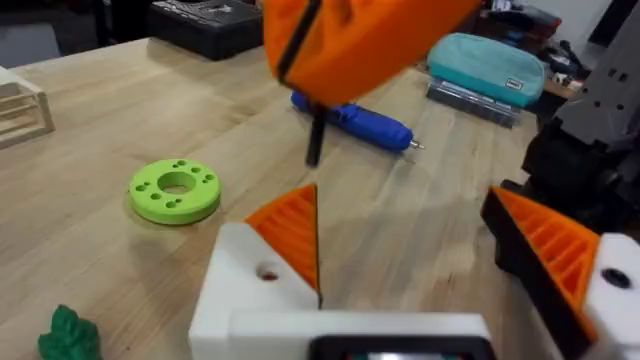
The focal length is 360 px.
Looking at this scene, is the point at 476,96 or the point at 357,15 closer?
the point at 357,15

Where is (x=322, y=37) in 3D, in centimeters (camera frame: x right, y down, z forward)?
(0.1, -3.8, 9.5)

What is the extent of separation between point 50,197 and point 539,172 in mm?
519

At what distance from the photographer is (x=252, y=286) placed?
0.476 feet

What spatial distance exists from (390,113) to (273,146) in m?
0.275

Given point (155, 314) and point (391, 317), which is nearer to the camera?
point (391, 317)

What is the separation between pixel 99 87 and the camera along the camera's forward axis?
1.747 feet

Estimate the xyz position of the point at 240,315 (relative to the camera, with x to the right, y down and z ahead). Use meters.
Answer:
(-0.027, 0.047, 0.130)

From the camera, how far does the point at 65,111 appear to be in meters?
0.469

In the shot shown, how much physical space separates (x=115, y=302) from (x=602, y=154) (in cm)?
47.4

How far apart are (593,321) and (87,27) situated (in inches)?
134.78

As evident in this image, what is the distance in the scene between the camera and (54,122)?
447 millimetres

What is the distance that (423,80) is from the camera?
34.49 inches

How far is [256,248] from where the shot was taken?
163 millimetres

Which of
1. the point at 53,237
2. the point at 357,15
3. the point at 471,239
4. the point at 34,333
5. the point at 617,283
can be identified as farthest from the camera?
the point at 471,239

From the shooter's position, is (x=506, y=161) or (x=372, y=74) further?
(x=506, y=161)

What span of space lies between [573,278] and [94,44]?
3.084 metres

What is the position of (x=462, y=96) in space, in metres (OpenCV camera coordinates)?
(0.300, -0.180, 0.751)

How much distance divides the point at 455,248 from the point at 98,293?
36.2cm

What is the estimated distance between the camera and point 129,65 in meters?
0.608

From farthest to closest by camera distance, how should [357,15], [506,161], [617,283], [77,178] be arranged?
[506,161] > [77,178] > [617,283] > [357,15]

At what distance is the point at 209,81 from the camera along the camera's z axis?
62.5 cm

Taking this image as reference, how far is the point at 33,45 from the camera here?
1.272m
